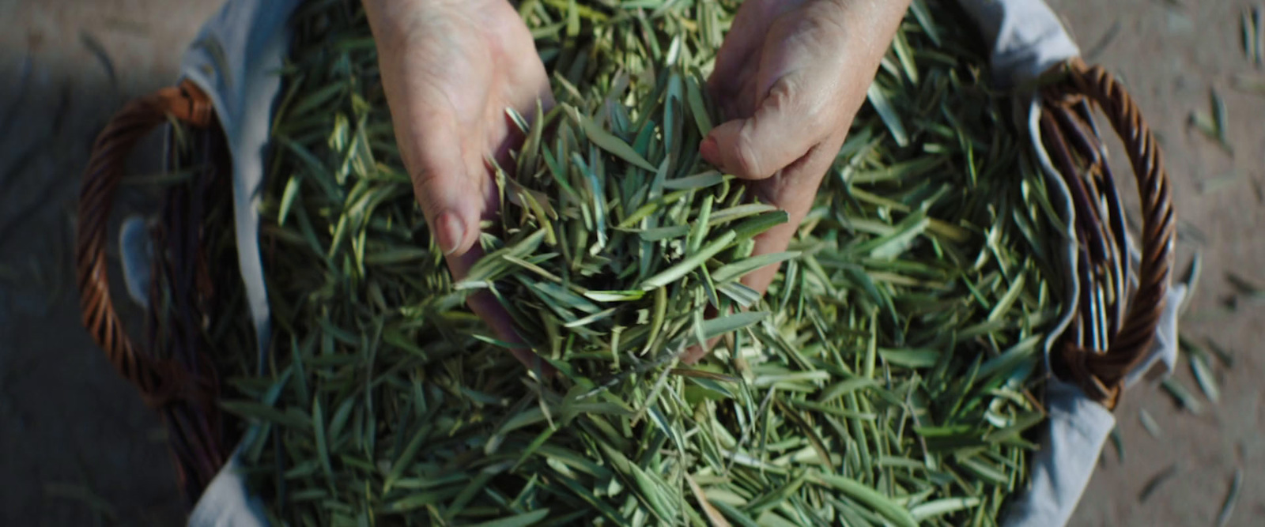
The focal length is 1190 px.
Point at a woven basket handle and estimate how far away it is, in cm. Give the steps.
Location: (1154, 238)
Edge pixels: (1113, 407), (1119, 81)
Apparent size = sqrt((1119 - 1113)^2 + (407 - 81)^2) = 326 px
Real size: about 18.6 cm
Distance from the camera = focal length * real size / apparent size = 1190 * 18.6 / 326 = 67.9 cm
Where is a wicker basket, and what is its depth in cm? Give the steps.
Location: (198, 303)
Edge pixels: (84, 287), (1169, 227)
Apparent size = sqrt((1169 - 84)^2 + (287 - 227)^2) = 1087 px
Real size: about 65.5 cm
Distance from the camera = focal length * real size / apparent size = 1190 * 65.5 / 1087 = 71.7 cm
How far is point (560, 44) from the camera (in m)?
0.73
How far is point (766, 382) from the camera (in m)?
0.66
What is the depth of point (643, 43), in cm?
72.0
